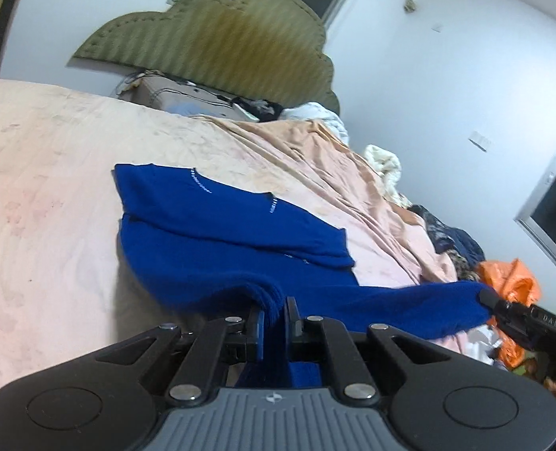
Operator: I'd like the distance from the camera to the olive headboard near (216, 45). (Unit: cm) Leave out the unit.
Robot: 143.3
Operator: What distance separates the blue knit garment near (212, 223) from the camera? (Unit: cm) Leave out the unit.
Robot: 45.1
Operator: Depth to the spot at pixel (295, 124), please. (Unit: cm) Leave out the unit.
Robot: 108.1
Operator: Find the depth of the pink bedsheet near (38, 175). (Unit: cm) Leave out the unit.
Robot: 33.0
